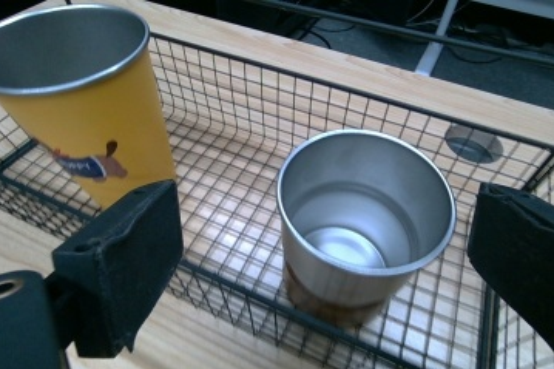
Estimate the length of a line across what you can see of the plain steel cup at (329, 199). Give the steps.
Physical span ≈ 7.4 cm
Edge pixels: (289, 156), (406, 279)
Apparent span = √((406 - 289)² + (279 - 156)²) = 170 px
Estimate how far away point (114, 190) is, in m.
0.208
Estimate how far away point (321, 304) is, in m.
0.161
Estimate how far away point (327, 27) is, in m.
1.702
